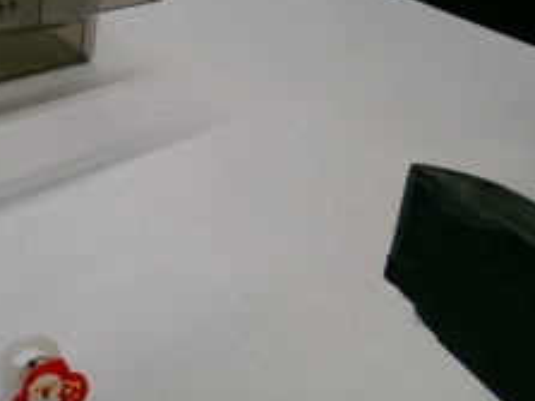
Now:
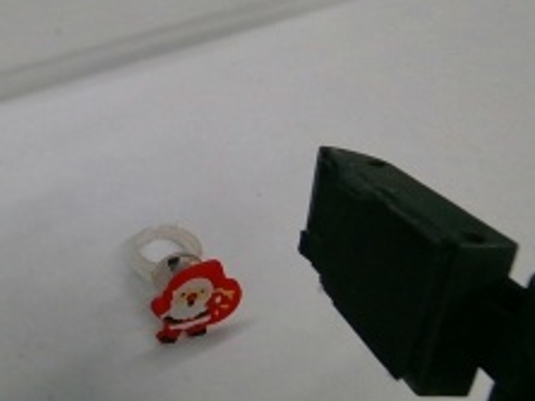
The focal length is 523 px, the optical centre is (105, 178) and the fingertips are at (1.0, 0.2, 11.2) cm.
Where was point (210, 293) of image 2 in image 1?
[60, 386]
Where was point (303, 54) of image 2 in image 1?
[150, 184]
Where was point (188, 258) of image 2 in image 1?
[45, 359]
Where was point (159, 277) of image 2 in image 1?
[22, 378]
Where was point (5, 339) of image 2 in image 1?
out of view
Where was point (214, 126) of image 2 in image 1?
[75, 250]
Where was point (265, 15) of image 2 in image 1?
[120, 155]
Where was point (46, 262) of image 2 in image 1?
out of view
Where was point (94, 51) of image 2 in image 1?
out of view
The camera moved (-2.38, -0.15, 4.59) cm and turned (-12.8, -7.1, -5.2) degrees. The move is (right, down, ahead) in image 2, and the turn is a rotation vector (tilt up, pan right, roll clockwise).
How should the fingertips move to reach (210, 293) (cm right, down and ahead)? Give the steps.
Match in image 1: (60, 386)
Lens distortion: small
With the camera's turn undone = (60, 386) rotated by (12.8, 7.1, 5.2) degrees = (113, 258)
Parallax in x = 113 - 210 = -97 px
Pixels from centre = 113 - 105 = 8 px
Depth = (focal length · move right - pixels from centre · move ahead) / parallax = (523 · (-2.38) - 8 · 4.59) / (-97) = (-1244.74 - 36.72) / (-97) = -1281.46 / (-97) = 13.2 cm
Right of the camera = (x - centre x) · depth / focal length = (210 - 105) · 13.2 / 523 = 2.7 cm
Down from the camera = (y - centre y) · depth / focal length = (293 - 178) · 13.2 / 523 = 2.9 cm
Offset = (right, down, depth) - fingertips = (2.7, 2.9, 13.2) - (1.0, 0.2, 11.2) = (1.7, 2.7, 2.0) cm
Between the fingers? no
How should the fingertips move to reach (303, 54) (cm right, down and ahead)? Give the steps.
Match in image 1: (150, 184)
Lens distortion: small
With the camera's turn undone = (150, 184) rotated by (12.8, 7.1, 5.2) degrees = (223, 72)
Parallax in x = 223 - 303 = -80 px
Pixels from centre = 223 - 105 = 118 px
Depth = (focal length · move right - pixels from centre · move ahead) / parallax = (523 · (-2.38) - 118 · 4.59) / (-80) = (-1244.74 - 541.62) / (-80) = -1786.36 / (-80) = 22.3 cm
Right of the camera = (x - centre x) · depth / focal length = (303 - 105) · 22.3 / 523 = 8.4 cm
Down from the camera = (y - centre y) · depth / focal length = (54 - 178) · 22.3 / 523 = -5.3 cm
Offset = (right, down, depth) - fingertips = (8.4, -5.3, 22.3) - (1.0, 0.2, 11.2) = (7.4, -5.5, 11.1) cm
Between the fingers? no
